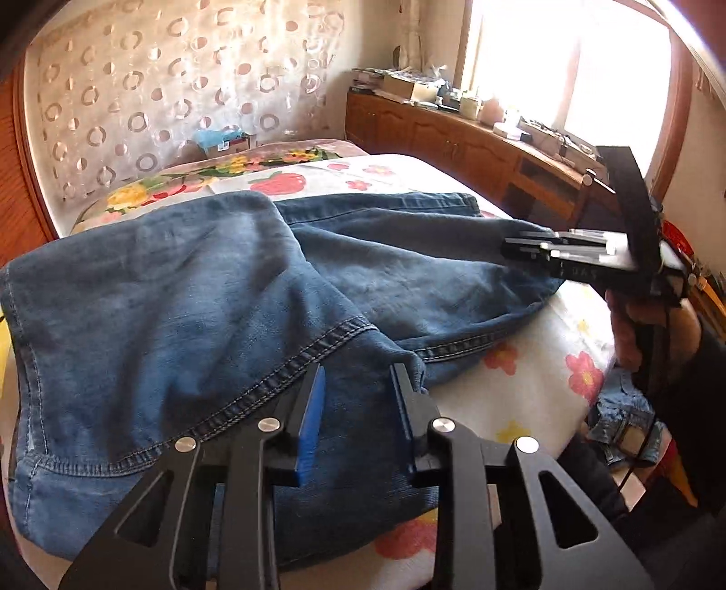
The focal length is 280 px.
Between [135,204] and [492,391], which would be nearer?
[492,391]

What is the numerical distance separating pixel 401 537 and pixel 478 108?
6.132 feet

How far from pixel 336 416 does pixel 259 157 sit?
134.9 centimetres

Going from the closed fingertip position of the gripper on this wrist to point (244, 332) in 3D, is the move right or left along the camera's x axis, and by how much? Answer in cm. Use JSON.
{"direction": "left", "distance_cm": 5.9}

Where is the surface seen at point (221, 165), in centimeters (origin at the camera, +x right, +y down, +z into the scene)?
(-62.5, -64.5, 106.2)

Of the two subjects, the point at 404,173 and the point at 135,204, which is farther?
the point at 135,204

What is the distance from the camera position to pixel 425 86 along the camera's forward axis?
1335mm

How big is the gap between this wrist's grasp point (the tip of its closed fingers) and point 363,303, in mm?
74

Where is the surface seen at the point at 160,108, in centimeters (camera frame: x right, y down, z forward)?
(-126.0, -127.1, 111.5)

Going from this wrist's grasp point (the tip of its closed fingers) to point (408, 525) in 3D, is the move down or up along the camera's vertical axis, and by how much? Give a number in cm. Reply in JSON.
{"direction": "down", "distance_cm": 9.1}

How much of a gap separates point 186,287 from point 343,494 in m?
0.15

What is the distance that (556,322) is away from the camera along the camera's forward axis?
0.754 feet

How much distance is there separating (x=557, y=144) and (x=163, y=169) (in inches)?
94.75

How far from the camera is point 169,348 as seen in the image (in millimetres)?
129

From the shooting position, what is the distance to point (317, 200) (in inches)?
10.92

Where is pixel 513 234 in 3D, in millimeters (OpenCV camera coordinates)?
(160, -74, 249)

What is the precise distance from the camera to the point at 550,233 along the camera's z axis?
0.760 feet

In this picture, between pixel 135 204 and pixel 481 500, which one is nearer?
pixel 481 500

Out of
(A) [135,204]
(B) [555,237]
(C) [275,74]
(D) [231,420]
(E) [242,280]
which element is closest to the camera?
(D) [231,420]

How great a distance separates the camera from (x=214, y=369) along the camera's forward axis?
12.9 cm

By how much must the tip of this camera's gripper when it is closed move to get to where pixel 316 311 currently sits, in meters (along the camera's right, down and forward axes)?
(-0.021, -0.032, 0.014)

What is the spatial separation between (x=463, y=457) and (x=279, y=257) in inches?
6.49

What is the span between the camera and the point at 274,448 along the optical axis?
0.07m

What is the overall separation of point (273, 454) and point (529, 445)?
72 mm

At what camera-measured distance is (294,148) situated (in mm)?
1250

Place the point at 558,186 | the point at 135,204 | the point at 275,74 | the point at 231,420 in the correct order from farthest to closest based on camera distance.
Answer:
the point at 275,74 → the point at 558,186 → the point at 135,204 → the point at 231,420

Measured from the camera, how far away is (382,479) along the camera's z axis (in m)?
0.10
